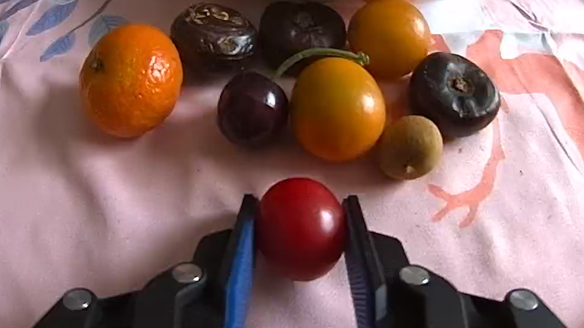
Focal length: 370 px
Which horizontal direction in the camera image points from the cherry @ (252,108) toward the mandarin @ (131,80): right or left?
Left
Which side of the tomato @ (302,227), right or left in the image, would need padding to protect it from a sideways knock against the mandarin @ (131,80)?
Left
